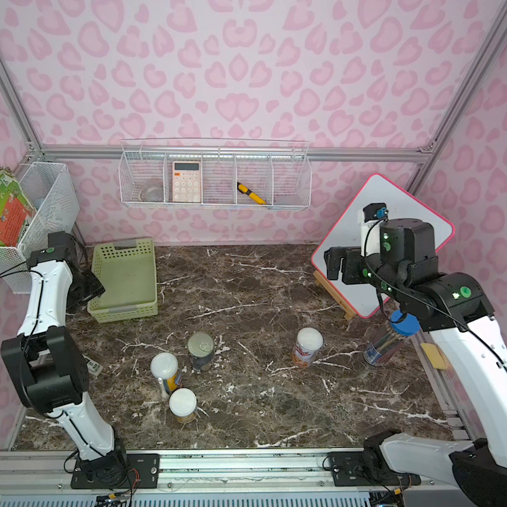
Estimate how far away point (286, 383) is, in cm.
88.6
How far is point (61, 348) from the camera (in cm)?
48.3
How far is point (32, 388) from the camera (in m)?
0.488
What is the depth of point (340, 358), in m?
0.931
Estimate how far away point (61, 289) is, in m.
0.573
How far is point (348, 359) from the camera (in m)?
0.929
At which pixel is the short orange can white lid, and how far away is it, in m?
(183, 401), 0.787 m
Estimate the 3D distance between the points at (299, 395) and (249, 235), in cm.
62.8
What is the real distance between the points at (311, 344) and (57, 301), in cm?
61.8
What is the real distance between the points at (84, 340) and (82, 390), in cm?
49.8
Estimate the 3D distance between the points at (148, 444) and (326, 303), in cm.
68.6
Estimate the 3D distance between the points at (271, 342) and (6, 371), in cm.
69.4
